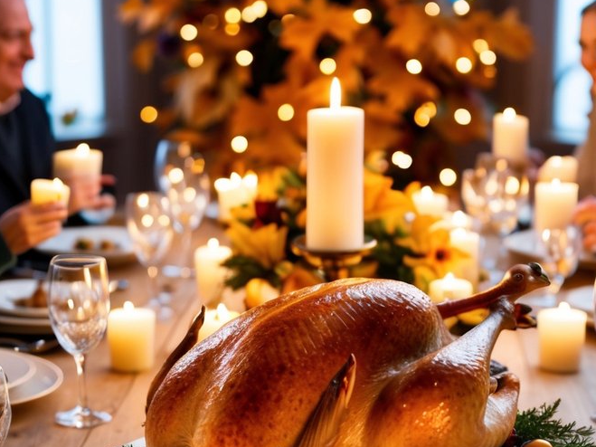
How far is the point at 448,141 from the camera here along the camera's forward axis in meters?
4.58

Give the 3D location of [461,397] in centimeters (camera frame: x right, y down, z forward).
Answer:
(15, 16, 109)

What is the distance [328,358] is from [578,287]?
1.35 meters

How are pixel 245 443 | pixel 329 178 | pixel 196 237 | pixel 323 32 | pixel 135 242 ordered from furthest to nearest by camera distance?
pixel 323 32 → pixel 196 237 → pixel 135 242 → pixel 329 178 → pixel 245 443

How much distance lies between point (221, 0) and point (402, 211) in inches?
106

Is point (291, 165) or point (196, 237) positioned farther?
point (291, 165)

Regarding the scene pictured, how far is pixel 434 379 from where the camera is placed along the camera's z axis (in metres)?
1.08

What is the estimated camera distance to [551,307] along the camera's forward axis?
2151 mm

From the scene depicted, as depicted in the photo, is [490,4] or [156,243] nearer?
[156,243]

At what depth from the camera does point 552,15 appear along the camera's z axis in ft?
15.8

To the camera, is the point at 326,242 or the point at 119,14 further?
the point at 119,14

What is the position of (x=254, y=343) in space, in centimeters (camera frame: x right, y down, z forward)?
(-4, 11, 107)

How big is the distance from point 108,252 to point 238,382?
159 cm

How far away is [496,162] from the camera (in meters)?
2.64

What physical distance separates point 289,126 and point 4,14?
1.41m

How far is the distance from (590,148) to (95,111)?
2350mm

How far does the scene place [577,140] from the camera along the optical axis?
482cm

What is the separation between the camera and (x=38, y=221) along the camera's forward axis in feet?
7.66

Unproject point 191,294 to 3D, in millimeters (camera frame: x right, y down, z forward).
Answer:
(-212, 141, 2324)

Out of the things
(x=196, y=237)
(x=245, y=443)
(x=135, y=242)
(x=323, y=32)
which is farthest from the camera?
(x=323, y=32)

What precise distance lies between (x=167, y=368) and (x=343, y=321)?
0.20m

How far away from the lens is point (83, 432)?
1.50 meters

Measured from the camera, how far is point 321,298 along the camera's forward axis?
112 centimetres
